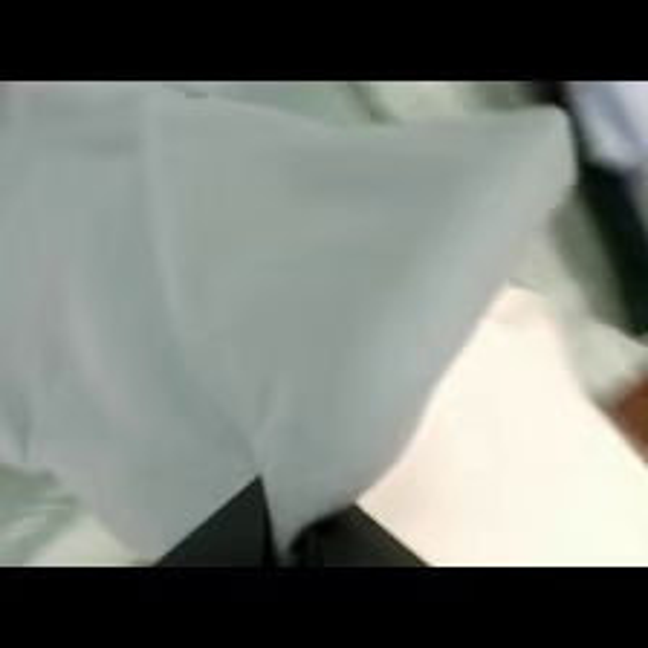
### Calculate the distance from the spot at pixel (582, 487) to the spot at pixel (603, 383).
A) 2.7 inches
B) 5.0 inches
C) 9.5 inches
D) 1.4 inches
A)

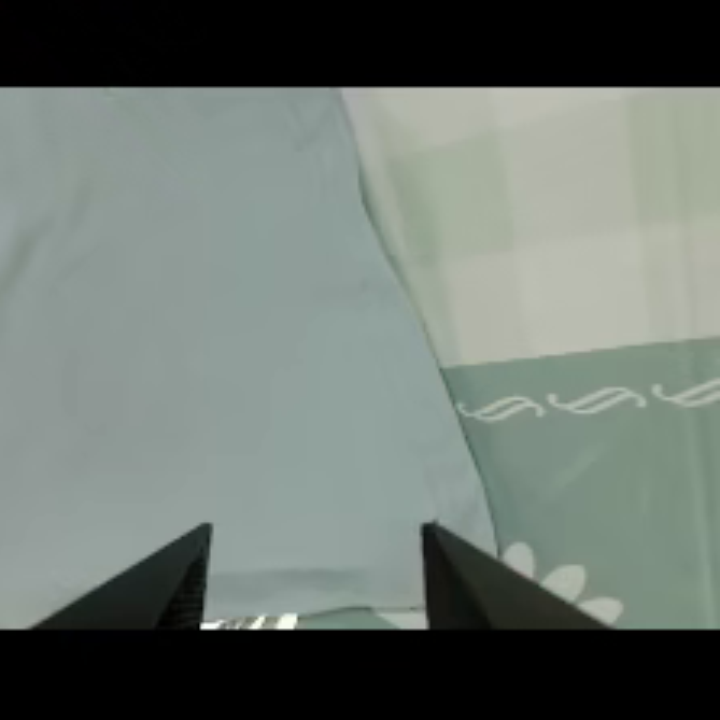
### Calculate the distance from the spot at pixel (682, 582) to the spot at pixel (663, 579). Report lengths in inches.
0.3 inches.

